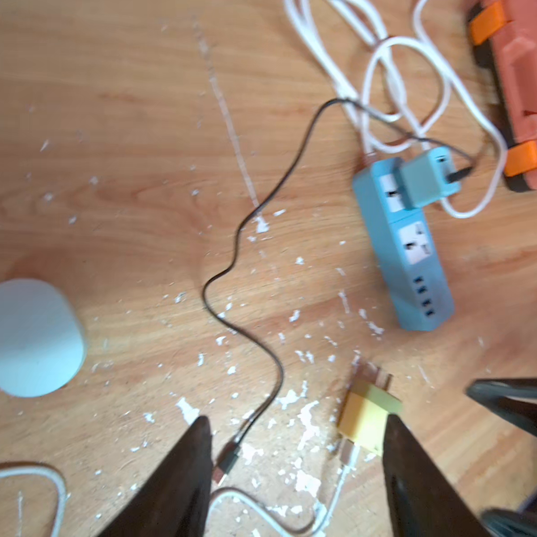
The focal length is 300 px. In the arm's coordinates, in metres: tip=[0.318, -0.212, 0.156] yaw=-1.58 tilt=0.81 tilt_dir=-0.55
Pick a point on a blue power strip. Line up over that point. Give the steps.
Blue power strip: pixel (396, 224)
Spot straight below the gripper: (204, 372)
Offset right in the image ≈ 0.162 m
Offset up in the image ≈ 0.115 m
Image right, in the arm's axes = (cos(yaw), sin(yaw)) = (cos(-1.58), sin(-1.58)) = (-0.009, -1.000)
Image up, in the arm's axes = (-sin(yaw), cos(yaw)) = (1.000, -0.009)
Move = offset right × image right + offset up × image up = 0.162 × (-0.009, -1.000) + 0.115 × (1.000, -0.009) = (0.114, -0.163) m
New position = tip + move = (0.318, -0.212) + (0.114, -0.163) = (0.432, -0.375) m
Distance to move = √(0.114² + (-0.163)²) = 0.199 m
Lined up already (within 0.02 m)? 0.199 ≥ 0.02, so no
